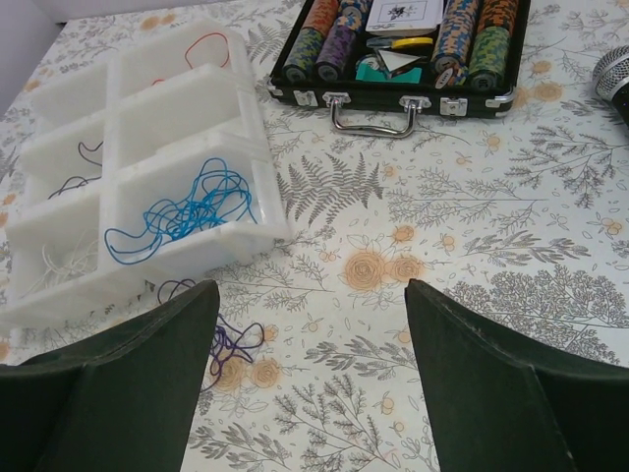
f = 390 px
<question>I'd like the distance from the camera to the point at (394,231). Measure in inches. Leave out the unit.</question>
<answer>15.9</answer>
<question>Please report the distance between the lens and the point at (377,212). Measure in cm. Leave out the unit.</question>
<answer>42.0</answer>
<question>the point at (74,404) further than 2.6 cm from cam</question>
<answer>yes</answer>
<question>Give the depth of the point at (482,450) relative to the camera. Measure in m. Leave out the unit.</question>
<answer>0.083</answer>
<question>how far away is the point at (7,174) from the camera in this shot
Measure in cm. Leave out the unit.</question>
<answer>63.1</answer>
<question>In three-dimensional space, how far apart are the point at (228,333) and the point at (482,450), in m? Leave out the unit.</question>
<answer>0.349</answer>
